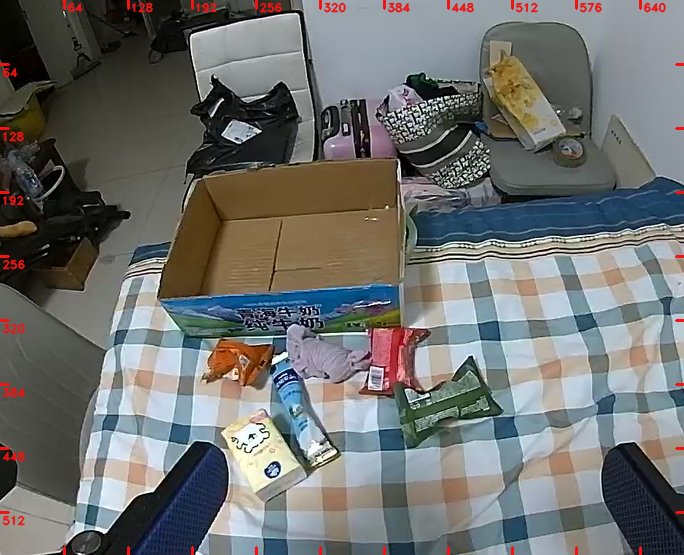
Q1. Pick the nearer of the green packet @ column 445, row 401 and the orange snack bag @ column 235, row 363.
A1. The green packet

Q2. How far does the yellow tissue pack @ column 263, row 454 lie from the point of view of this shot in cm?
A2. 47.5 cm

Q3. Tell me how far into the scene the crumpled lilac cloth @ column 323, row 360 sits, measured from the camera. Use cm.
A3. 56.6 cm

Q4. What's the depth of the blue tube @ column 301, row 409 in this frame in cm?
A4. 53.7 cm

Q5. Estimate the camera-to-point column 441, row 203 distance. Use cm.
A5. 132.7 cm

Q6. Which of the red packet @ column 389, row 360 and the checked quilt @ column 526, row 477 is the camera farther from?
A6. The red packet

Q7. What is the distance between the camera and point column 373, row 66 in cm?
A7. 137.7 cm

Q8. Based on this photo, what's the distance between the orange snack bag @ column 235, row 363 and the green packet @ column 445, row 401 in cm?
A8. 28.1 cm

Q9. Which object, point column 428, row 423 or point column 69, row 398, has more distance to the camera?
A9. Point column 69, row 398

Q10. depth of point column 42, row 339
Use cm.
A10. 83.1 cm

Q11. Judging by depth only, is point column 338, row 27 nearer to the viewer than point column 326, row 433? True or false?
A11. False

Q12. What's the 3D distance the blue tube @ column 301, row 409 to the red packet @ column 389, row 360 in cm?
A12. 12.5 cm

